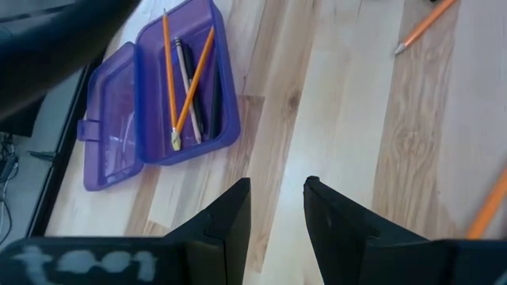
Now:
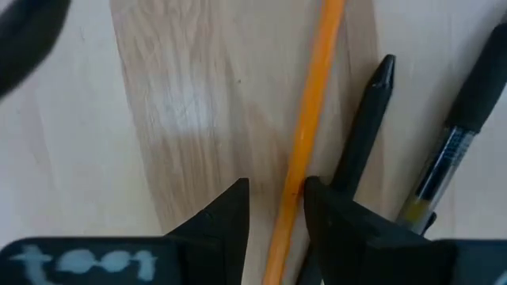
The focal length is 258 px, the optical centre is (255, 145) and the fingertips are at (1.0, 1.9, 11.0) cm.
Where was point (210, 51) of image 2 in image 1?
[426, 174]
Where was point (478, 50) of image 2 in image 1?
out of view
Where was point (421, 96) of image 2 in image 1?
out of view
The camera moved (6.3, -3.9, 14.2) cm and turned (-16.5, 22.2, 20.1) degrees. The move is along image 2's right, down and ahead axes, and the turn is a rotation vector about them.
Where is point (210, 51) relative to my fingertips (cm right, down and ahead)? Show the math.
Same point in image 1: (426, 174)
Lens distortion: small
Corrected for the turn = (426, 174) rotated by (16.5, -22.2, -20.1) degrees = (299, 63)
Disparity in x = 299 - 210 = 89 px
Pixels from centre = 299 - 255 = 44 px
Depth = (focal length * move right - pixels from centre * move ahead) / disparity = (258 * 6.3 - 44 * 14.2) / 89 = (1625.4 - 624.8) / 89 = 1000.6 / 89 = 11.2 cm
Right of the camera = (x - centre x) * depth / focal length = (210 - 255) * 11.2 / 258 = -2.0 cm
Down from the camera = (y - centre y) * depth / focal length = (51 - 145) * 11.2 / 258 = -4.1 cm
From the fingertips = (right, down, depth) - fingertips = (-2.0, -4.1, 11.2) - (1.0, 1.9, 11.0) = (-3.0, -6.0, 0.2) cm
Between the fingers? no
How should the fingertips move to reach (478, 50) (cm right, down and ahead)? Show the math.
Same point in image 1: out of view, so can't triangulate
Depth by eye ~ 10.0 cm
Right of the camera ~ 8.8 cm
Down from the camera ~ -3.7 cm
From the fingertips = (right, down, depth) - fingertips = (8.8, -3.7, 10.0) - (1.0, 1.9, 11.0) = (7.8, -5.6, -1.0) cm
Between the fingers? no
